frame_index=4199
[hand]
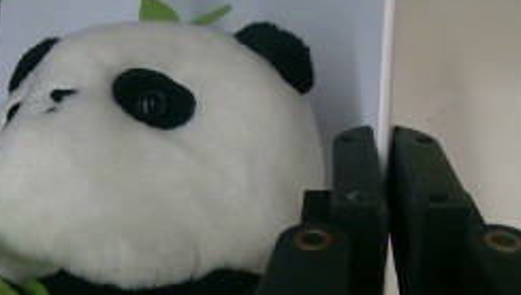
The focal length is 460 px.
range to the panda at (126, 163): 0.147 metres.
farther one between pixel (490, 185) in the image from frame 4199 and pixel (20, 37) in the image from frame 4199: Pixel (20, 37) in the image from frame 4199.
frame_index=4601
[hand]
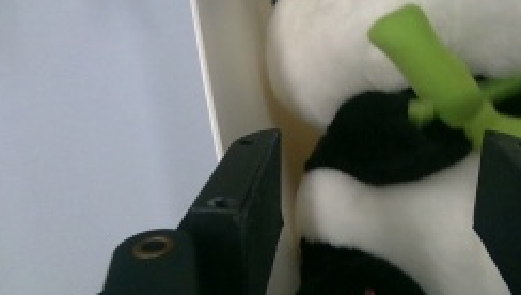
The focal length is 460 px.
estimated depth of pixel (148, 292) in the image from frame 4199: 0.154 metres.
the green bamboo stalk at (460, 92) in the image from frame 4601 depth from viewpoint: 0.137 metres.
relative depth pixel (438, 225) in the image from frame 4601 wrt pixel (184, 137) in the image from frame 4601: -0.168 metres.
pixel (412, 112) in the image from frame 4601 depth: 0.150 metres.
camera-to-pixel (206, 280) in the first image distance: 0.154 metres.
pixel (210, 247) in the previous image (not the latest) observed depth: 0.153 metres.
